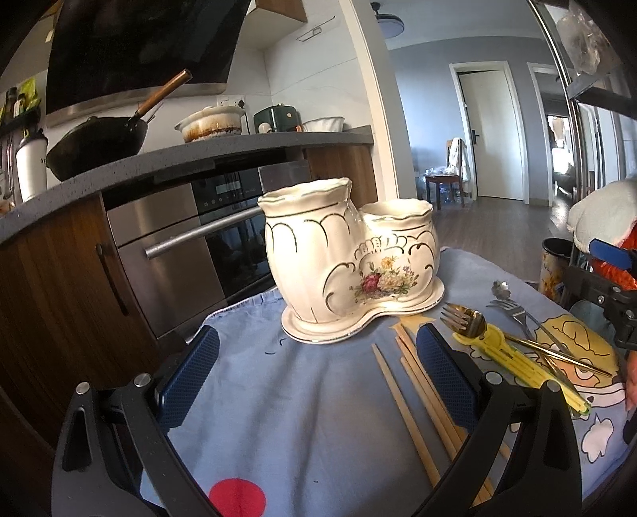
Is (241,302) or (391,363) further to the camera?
(241,302)

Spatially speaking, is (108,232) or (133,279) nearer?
(108,232)

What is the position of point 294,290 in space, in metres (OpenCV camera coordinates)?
(-0.018, 0.025, 0.209)

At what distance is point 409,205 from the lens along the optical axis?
250 mm

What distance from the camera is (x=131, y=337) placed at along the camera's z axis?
385 millimetres

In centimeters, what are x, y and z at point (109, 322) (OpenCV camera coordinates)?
(-40.7, 12.1, 34.7)

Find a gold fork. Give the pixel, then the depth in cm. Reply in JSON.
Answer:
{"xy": [462, 318], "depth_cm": 20.1}

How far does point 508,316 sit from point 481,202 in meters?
3.329

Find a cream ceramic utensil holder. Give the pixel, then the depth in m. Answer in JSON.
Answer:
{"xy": [350, 271], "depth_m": 0.200}

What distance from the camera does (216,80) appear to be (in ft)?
2.848

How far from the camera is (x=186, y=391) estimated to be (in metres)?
0.073

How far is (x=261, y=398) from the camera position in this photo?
17.8 centimetres

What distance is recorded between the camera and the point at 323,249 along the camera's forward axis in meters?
0.189

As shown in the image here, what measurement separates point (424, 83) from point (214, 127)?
3394 millimetres

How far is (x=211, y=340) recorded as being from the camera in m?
0.101

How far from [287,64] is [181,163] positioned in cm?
111.3

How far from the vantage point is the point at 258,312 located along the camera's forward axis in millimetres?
301

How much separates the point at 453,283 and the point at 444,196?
311.1cm
